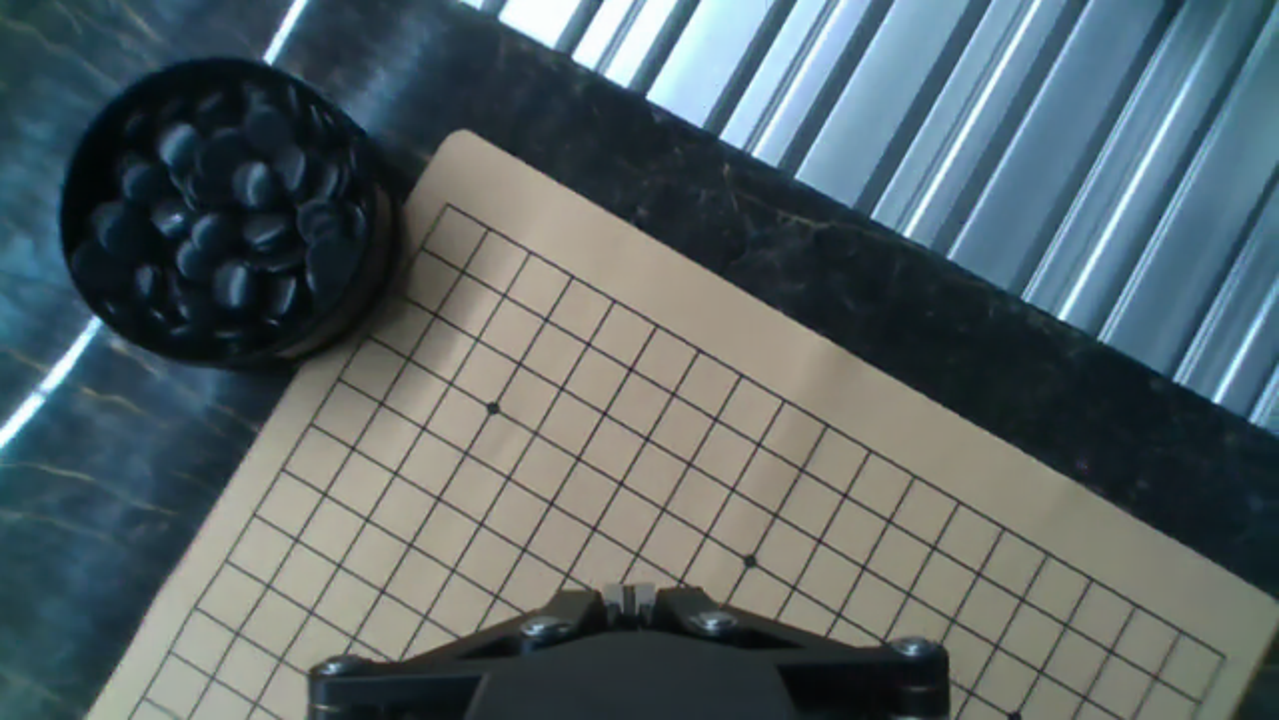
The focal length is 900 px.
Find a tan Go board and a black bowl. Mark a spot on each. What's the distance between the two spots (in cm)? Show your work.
Tan Go board: at (694, 443), depth ≈ 41.2 cm
Black bowl: at (202, 93), depth ≈ 38.5 cm
Gap in the image plane ≈ 25.9 cm
Depth gap = 41.2 - 38.5 = 2.7 cm
Distance = √(gap in the image plane² + depth gap²) = √(25.9² + 2.7²) = 26.0 cm
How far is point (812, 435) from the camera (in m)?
0.413
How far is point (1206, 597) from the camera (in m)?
0.408
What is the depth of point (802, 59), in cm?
43.0
